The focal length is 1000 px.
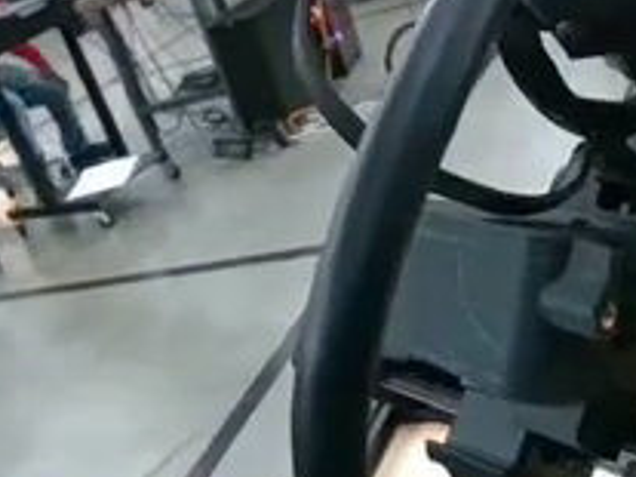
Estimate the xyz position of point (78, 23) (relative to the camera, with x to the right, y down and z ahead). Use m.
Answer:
(-0.976, -0.869, 4.251)

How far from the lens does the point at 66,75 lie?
5099 millimetres

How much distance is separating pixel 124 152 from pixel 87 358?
5.918ft

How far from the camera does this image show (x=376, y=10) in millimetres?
5785

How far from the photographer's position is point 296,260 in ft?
11.203

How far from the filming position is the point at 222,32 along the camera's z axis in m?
4.562

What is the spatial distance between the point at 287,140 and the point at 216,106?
0.537 m

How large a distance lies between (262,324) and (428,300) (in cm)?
288.3

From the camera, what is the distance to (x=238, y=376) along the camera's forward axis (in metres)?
2.809

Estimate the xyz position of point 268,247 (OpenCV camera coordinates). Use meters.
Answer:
(-0.170, 0.040, 3.581)

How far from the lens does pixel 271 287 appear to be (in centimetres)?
326.8

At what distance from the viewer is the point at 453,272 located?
0.190 meters

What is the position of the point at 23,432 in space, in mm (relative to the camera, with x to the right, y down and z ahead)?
(-878, 582, 2972)

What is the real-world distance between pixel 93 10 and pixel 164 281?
1.349 m

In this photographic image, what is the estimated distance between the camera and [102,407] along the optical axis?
9.650ft

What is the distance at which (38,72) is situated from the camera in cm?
464.4
